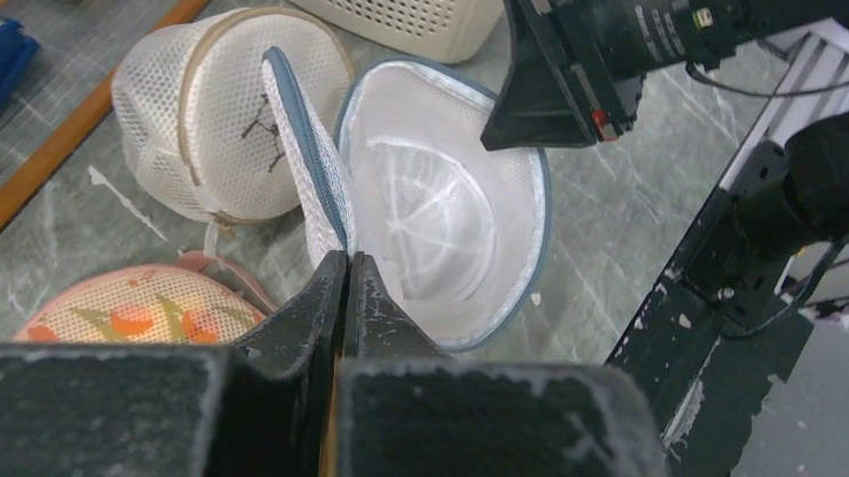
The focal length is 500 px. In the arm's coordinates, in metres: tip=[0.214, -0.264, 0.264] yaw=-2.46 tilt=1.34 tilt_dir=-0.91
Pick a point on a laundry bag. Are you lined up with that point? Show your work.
Laundry bag: at (475, 243)
Going straight down, the gripper lands at: (336, 373)
Error right in the picture ≈ 0.084 m
Error up in the picture ≈ 0.068 m
Picture right, in the arm's axes = (cos(yaw), sin(yaw)) = (cos(-2.46), sin(-2.46)) = (-0.777, -0.630)
Picture up, in the arm's axes = (-sin(yaw), cos(yaw)) = (0.630, -0.777)
Move = error right × picture right + error up × picture up = 0.084 × (-0.777, -0.630) + 0.068 × (0.630, -0.777) = (-0.022, -0.106) m
Target = tip + move = (0.214, -0.264) + (-0.022, -0.106) = (0.192, -0.370) m
Length of the move = √((-0.022)² + (-0.106)²) = 0.108 m
Lined up (within 0.02 m)? 0.108 ≥ 0.02, so no
